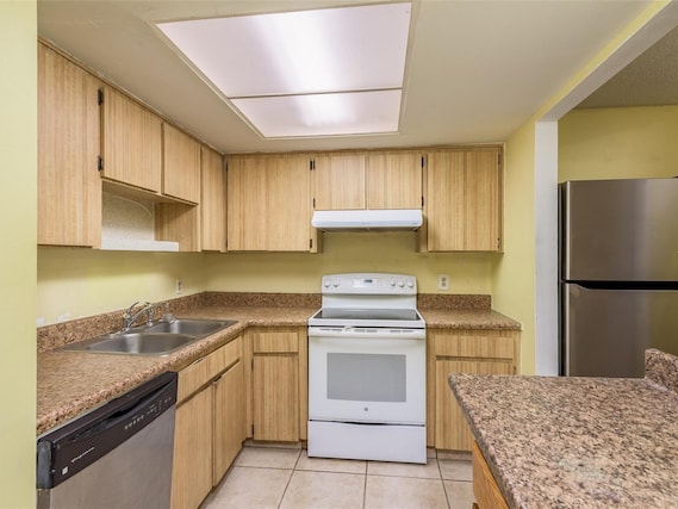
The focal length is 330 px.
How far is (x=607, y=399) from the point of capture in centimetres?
90

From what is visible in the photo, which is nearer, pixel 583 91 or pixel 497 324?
pixel 583 91

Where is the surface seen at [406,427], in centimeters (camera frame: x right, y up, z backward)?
(43, -110, -209)

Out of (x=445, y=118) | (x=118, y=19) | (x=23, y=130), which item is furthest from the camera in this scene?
(x=445, y=118)

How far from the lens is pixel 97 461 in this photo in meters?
0.95

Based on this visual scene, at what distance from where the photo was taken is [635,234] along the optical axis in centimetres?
159

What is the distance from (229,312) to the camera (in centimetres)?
250

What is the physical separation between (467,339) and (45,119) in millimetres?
2348

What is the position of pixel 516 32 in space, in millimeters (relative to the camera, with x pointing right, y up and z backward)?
(652, 813, -1207)

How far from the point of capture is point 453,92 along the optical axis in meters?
1.64

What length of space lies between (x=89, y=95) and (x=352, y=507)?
2.32 metres

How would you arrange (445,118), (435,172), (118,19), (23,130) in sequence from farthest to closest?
(435,172) > (445,118) > (118,19) > (23,130)

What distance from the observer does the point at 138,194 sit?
189cm

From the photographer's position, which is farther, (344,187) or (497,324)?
(344,187)

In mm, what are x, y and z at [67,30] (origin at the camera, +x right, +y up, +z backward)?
(-978, 806, -1193)

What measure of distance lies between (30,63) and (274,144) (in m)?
1.74

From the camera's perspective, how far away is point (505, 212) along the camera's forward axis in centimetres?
233

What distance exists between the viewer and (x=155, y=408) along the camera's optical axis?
3.87 feet

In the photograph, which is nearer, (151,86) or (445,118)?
(151,86)

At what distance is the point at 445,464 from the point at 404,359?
28.6 inches

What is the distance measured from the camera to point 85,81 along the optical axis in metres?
1.38

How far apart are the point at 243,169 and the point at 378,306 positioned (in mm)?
1527

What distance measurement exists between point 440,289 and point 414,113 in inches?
54.9
